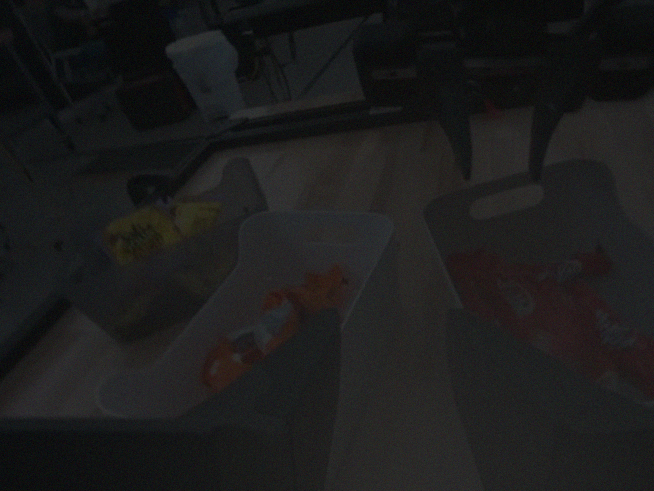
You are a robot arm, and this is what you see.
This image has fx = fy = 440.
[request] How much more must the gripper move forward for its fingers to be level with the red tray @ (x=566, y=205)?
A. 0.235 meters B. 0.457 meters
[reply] A.
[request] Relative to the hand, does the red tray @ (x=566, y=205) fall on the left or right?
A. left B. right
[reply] B.
